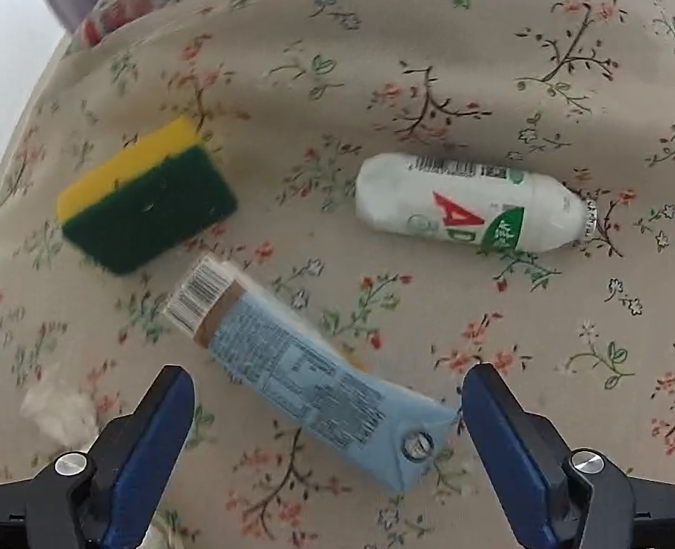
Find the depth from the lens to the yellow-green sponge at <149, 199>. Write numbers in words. Two hundred eight millimetres.
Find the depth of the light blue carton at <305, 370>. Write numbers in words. One hundred sixty-two millimetres.
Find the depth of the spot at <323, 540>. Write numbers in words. One hundred seventy-six millimetres.
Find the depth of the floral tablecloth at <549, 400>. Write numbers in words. One hundred eighty-seven millimetres.
